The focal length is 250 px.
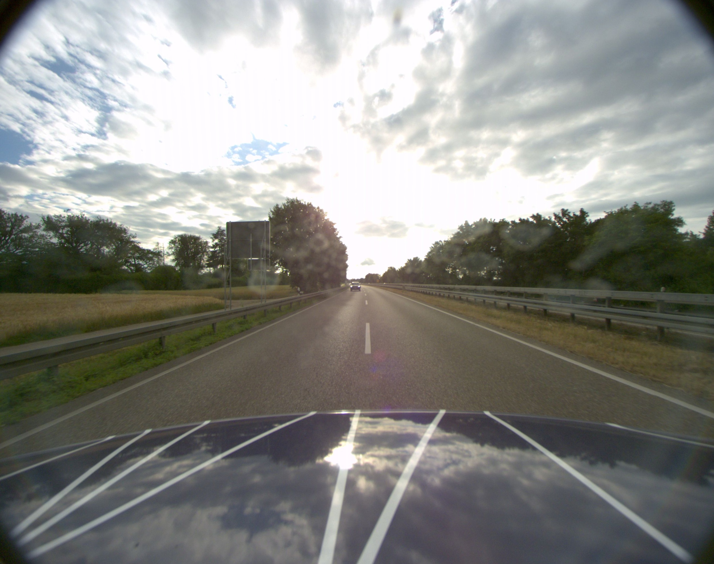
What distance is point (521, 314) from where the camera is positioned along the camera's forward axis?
38.6 feet

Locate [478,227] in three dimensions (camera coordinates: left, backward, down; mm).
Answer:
(-21110, -44139, -10096)

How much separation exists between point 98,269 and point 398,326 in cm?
4514

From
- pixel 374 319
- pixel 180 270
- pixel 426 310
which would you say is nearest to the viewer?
pixel 374 319

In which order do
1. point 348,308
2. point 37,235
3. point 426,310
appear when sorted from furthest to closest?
point 37,235 → point 348,308 → point 426,310

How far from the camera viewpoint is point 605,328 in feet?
25.0

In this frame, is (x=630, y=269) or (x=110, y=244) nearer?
(x=630, y=269)

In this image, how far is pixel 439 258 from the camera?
6032 cm

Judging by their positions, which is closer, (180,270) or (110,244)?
(110,244)

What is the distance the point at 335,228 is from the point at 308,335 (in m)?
27.7

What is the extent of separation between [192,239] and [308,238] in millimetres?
56940

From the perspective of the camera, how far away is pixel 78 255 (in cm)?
3182

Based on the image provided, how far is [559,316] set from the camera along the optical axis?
10869 mm

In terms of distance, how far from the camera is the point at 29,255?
3170cm

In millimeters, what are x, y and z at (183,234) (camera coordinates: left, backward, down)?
(48326, -69272, -13981)

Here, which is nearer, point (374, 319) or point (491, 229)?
point (374, 319)

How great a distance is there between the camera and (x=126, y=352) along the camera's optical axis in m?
4.82

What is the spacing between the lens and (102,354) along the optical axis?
443 centimetres

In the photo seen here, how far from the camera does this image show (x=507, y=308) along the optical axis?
12.9m

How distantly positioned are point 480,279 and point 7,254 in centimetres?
6527

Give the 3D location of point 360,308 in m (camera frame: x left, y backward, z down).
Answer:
(-0.14, -15.81, 1.46)

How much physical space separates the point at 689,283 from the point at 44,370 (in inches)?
1117

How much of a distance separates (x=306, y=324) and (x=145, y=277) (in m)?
40.9
